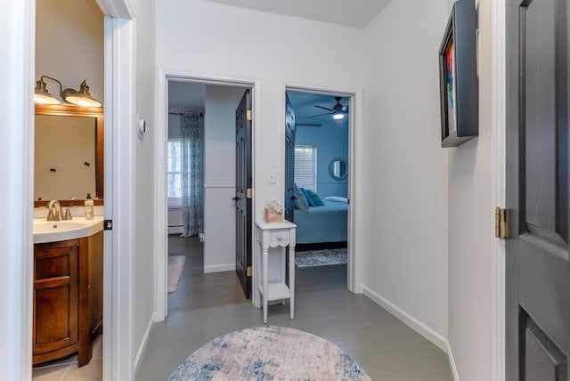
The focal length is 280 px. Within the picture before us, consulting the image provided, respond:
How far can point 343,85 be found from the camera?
290cm

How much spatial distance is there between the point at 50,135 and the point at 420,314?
3187mm

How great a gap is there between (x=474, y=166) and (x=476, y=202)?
17 cm

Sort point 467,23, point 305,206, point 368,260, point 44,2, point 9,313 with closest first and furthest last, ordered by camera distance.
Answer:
point 9,313
point 467,23
point 44,2
point 368,260
point 305,206

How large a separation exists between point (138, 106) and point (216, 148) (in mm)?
1919

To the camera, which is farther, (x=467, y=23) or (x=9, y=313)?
(x=467, y=23)

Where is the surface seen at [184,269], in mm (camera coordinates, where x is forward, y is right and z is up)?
(3719, -1340, -1054)

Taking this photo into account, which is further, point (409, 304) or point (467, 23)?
point (409, 304)

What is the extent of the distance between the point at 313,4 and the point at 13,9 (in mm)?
2469

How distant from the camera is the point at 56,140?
7.18ft

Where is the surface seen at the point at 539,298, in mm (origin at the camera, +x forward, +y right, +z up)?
(696, 637, -271)

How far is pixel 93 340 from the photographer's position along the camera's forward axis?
2051 millimetres

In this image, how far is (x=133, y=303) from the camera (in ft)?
5.25

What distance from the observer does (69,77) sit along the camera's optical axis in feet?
7.14

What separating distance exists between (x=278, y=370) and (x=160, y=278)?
5.71ft

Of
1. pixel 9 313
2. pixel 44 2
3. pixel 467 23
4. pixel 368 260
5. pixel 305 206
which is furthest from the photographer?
pixel 305 206

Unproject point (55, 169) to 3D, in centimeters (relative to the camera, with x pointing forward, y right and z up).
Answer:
(217, -179, 16)

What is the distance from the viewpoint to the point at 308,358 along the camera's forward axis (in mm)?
1064

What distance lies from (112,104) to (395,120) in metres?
2.13

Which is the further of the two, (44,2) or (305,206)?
(305,206)

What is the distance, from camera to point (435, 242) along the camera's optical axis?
2.01 meters

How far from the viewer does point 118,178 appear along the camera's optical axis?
152cm

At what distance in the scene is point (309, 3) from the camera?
99.3 inches
